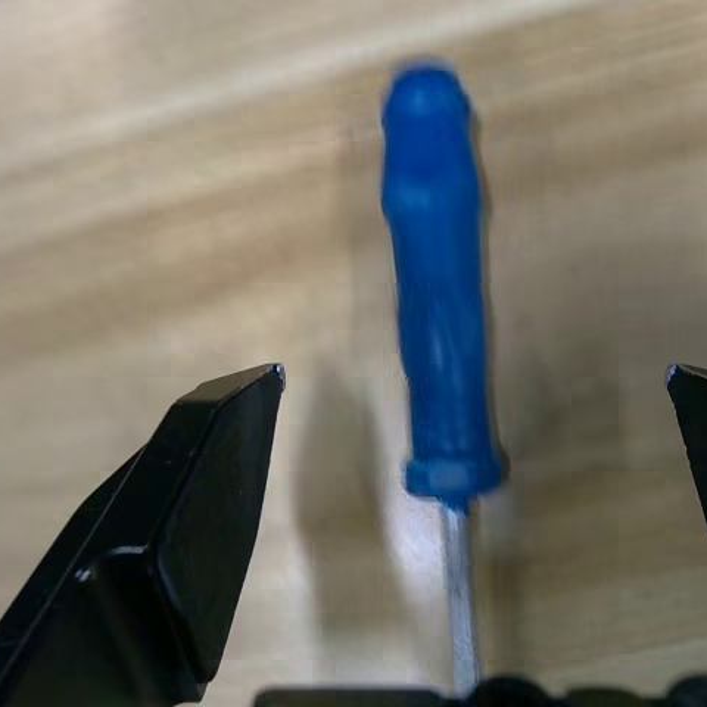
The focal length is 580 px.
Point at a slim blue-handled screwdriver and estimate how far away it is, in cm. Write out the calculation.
Pixel: (432, 199)
Endpoints: (408, 382), (487, 376)
Size in pixels = √((487 - 408)² + (382 - 376)²) = 79 px
Physical size ≈ 1.6 cm
Distance = focal length · physical size / size in pixels = 580 · 1.6 / 79 = 11.7 cm
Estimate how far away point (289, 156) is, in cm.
13.6
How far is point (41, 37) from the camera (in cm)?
14.4
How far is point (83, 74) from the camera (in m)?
0.14
